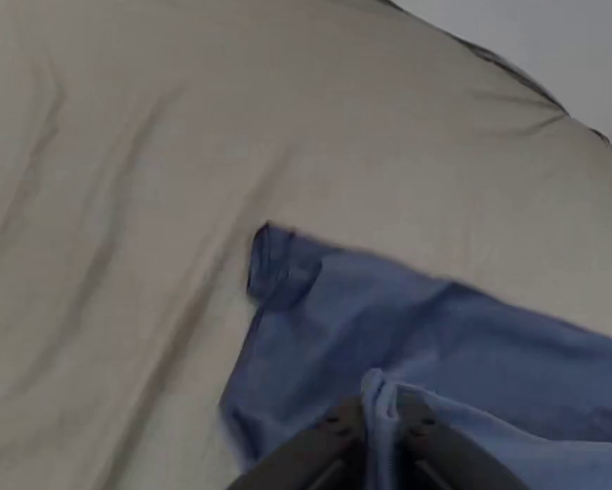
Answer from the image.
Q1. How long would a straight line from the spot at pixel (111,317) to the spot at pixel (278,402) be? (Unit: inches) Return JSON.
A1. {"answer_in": 5.6}

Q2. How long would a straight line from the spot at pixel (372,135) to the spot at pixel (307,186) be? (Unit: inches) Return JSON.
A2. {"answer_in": 5.8}

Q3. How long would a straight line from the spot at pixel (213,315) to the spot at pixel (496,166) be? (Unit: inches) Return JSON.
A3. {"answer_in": 19.2}

